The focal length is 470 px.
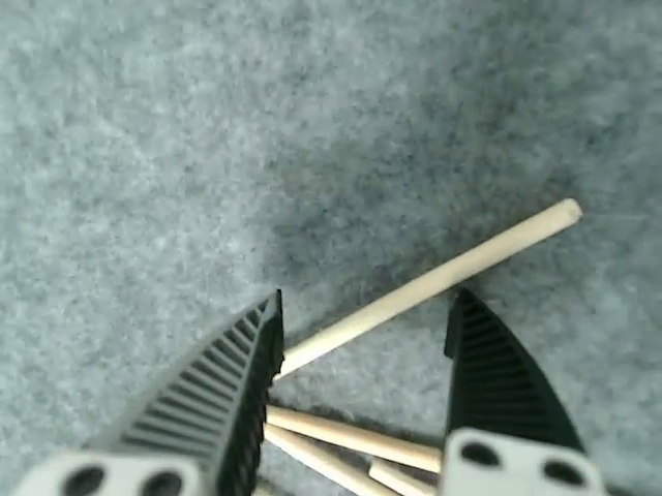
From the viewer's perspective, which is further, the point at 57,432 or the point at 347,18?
the point at 57,432

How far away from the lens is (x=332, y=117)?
0.144 metres

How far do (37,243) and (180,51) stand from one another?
0.090 m

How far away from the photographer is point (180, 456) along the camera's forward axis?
0.078m

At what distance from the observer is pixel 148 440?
8.1cm

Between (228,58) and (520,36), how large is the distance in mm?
87

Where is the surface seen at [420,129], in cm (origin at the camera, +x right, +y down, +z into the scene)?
(2.7, -3.6, 13.9)

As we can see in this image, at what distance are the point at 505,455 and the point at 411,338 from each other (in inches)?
2.84

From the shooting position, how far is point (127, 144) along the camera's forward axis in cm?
16.2

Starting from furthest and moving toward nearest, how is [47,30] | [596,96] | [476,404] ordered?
[47,30], [596,96], [476,404]

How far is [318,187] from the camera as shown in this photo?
14.9cm

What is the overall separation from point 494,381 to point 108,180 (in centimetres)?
14.2

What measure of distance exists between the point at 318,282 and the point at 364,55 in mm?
71

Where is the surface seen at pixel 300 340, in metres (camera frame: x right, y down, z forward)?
(-0.010, 0.030, 0.155)

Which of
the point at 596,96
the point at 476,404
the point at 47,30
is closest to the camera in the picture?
the point at 476,404

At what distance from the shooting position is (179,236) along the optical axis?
0.162m

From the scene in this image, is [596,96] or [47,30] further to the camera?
[47,30]

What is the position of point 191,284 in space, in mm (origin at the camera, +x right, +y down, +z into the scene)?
(-48, 12, 164)

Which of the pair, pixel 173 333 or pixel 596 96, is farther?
pixel 173 333

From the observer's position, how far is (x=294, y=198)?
15.1 cm

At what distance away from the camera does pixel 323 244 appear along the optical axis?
0.494ft

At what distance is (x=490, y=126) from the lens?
13.4 centimetres

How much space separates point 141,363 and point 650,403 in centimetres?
16.6
